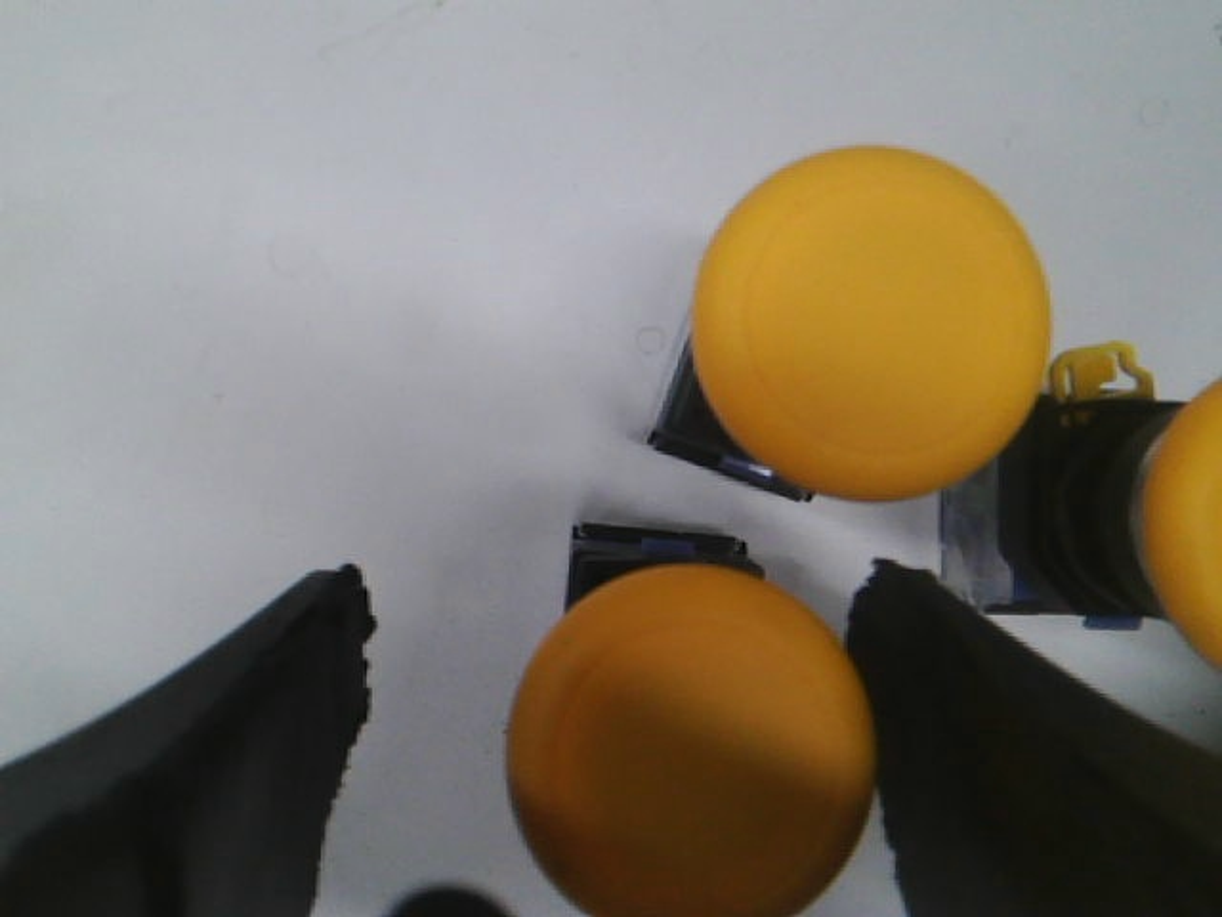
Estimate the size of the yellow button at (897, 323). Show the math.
True size ~ 3.8 cm
Opposite edges: (694, 323), (1049, 323)
Size in pixels = 1049 - 694 = 355 px
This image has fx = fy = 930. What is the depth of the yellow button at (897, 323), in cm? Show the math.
Distance = focal length * true size / size in pixels = 930 * 3.8 / 355 = 10.0 cm
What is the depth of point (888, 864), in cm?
17.2
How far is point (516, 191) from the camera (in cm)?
17.6
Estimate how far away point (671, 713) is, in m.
0.10
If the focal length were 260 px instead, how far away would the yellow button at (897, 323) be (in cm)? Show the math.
Distance = focal length * true size / size in pixels = 260 * 3.8 / 355 = 2.8 cm
